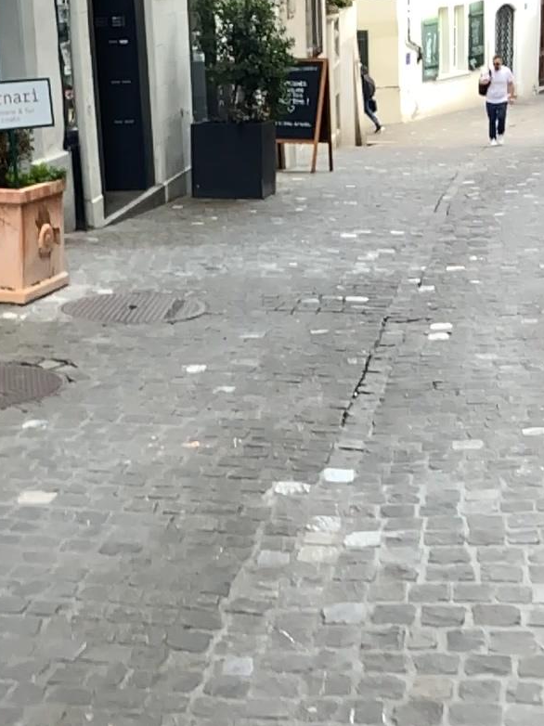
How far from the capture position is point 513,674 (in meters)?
3.17

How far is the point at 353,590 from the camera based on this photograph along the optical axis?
12.0ft

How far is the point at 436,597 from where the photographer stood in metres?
3.58

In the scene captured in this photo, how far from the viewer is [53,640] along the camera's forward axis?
3406 mm

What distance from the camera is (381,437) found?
4.83 meters
